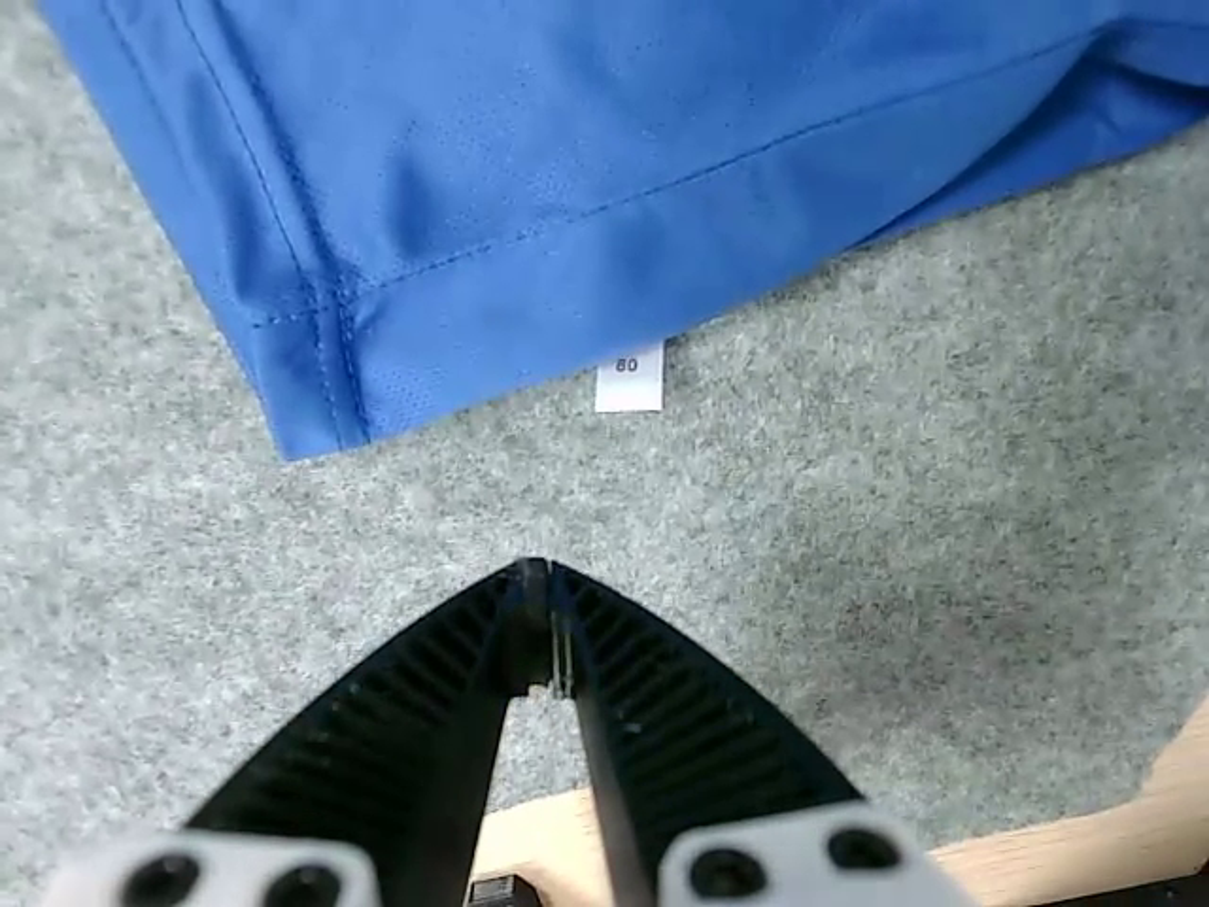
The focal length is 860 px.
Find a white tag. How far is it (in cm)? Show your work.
Position in the image: (631, 378)
Edge pixels: (595, 376), (664, 376)
Size in pixels = 664 - 595 = 69 px
Physical size ≈ 1.4 cm
Distance = focal length * physical size / size in pixels = 860 * 1.4 / 69 = 17.4 cm
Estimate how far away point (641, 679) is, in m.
0.10
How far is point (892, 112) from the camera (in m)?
0.16
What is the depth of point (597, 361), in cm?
17.8
